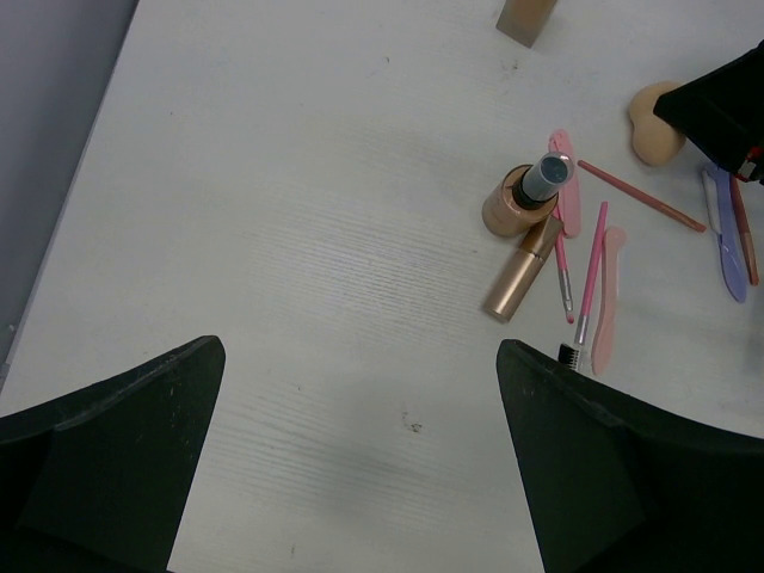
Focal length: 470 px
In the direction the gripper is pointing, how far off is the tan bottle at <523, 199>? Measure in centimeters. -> In the gripper's forward direction, the gap from the tips to the tan bottle at <523, 199> measures 13.4 centimeters.
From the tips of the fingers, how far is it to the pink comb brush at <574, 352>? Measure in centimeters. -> The pink comb brush at <574, 352> lies roughly 22.7 centimeters from the fingertips.
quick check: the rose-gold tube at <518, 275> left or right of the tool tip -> Relative to the end effector, the rose-gold tube at <518, 275> falls on the right.
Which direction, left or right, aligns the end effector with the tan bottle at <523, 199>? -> Aligning the TCP with the tan bottle at <523, 199> requires a shift to the right.
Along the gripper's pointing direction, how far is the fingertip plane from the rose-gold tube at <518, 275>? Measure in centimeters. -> Along the gripper's pointing direction, the rose-gold tube at <518, 275> lies ahead of the fingertips by 12.8 centimeters.
